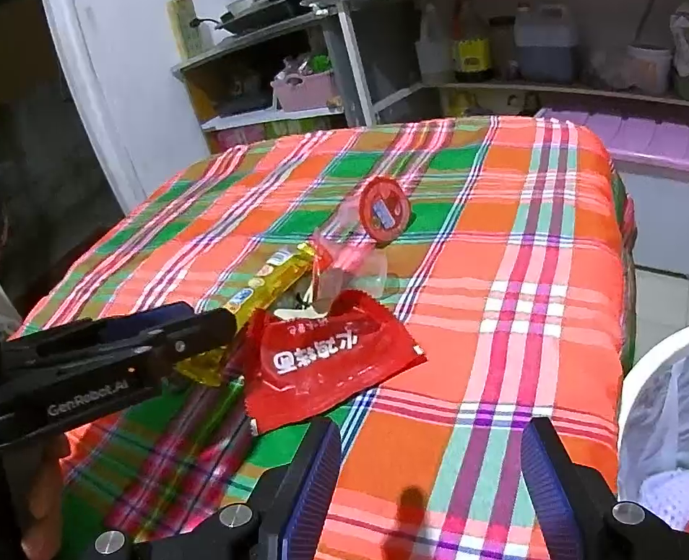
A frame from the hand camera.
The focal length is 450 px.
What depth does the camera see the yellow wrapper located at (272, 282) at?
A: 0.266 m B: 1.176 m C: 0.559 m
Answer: A
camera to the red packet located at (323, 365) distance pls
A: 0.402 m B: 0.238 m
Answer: B
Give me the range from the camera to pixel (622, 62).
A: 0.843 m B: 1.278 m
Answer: A
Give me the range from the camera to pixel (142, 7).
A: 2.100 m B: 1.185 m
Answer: B
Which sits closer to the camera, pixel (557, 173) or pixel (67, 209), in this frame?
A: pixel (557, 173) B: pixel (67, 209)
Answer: A
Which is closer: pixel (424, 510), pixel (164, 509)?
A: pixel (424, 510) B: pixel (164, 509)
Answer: A
